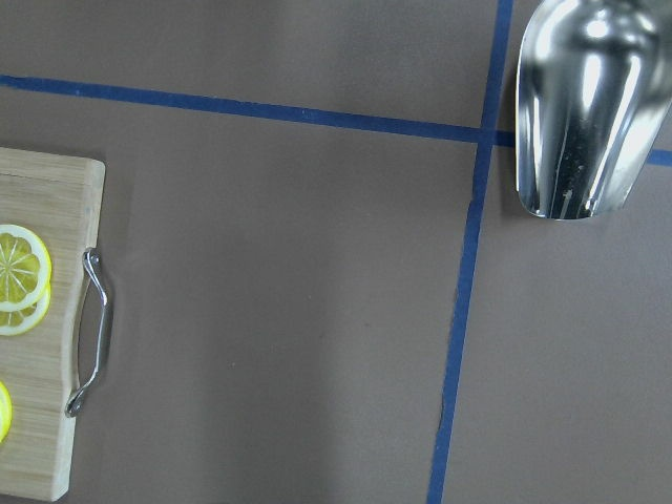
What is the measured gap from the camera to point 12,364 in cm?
33.6

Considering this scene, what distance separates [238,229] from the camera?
342 millimetres

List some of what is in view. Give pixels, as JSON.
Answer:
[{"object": "metal scoop", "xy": [583, 105]}]

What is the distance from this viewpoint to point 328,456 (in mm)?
342

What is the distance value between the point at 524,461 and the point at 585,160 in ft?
0.682

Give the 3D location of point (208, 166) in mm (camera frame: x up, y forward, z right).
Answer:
(59, 342, -91)

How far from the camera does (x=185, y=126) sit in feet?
1.124

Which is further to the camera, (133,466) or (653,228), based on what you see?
(133,466)

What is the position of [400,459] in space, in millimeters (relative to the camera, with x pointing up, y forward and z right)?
(-146, 339, 44)

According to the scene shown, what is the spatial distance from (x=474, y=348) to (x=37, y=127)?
34.7 centimetres

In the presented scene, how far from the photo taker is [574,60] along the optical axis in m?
0.308

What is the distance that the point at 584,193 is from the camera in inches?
12.50

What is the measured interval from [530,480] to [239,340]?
0.735ft

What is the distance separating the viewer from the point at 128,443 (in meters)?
0.349

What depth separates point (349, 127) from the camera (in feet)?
1.105

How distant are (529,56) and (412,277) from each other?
0.535 feet
